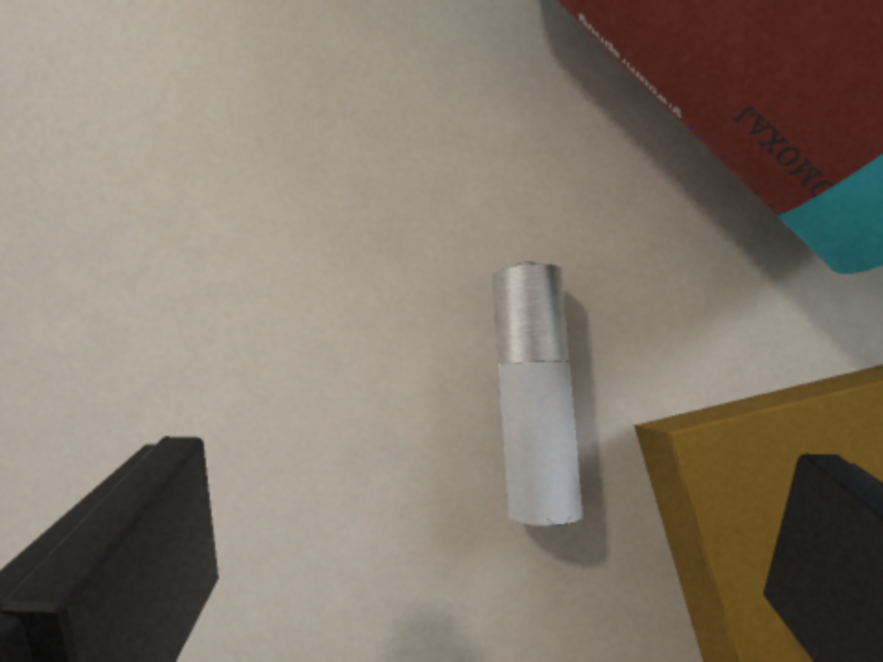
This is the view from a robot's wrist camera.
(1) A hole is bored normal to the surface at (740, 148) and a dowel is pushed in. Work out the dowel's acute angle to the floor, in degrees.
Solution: around 4 degrees
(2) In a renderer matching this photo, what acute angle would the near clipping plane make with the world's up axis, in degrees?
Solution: around 83 degrees
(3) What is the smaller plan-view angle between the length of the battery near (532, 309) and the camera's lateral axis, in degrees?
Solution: around 87 degrees
